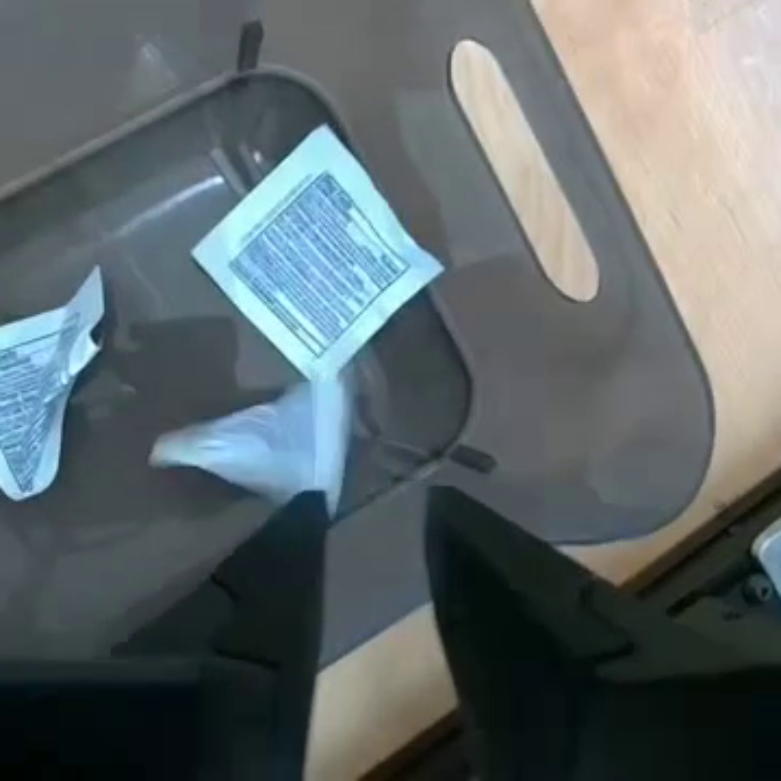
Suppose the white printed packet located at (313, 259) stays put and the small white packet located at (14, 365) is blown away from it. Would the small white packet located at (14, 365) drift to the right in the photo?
no
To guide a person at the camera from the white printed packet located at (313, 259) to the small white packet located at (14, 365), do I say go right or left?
left
